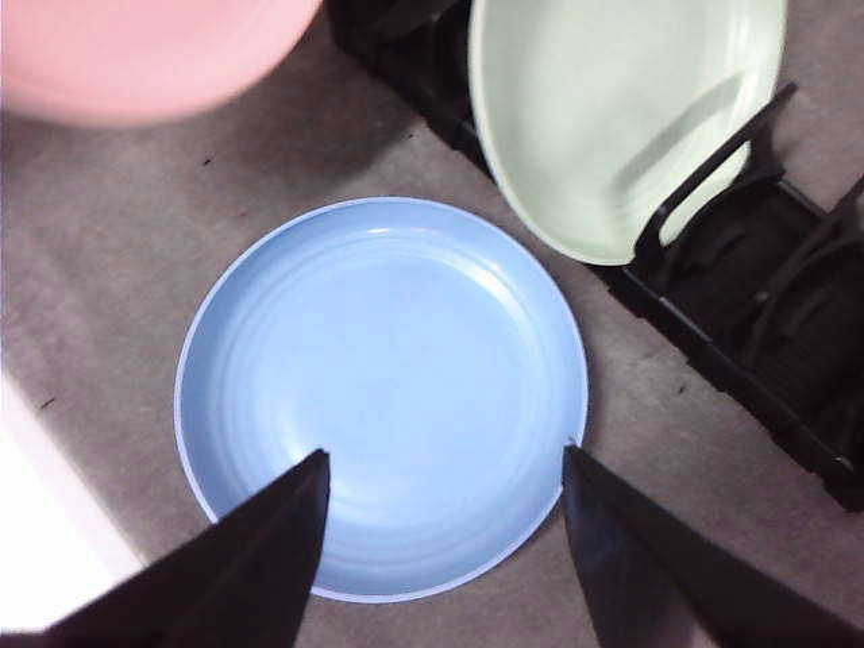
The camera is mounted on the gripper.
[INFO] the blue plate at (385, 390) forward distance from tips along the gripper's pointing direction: 18 centimetres.
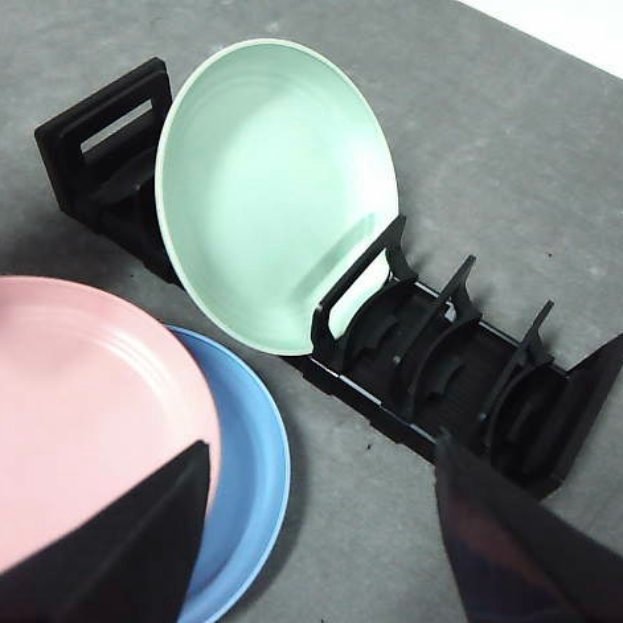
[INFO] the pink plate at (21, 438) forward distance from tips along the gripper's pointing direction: 17 centimetres.
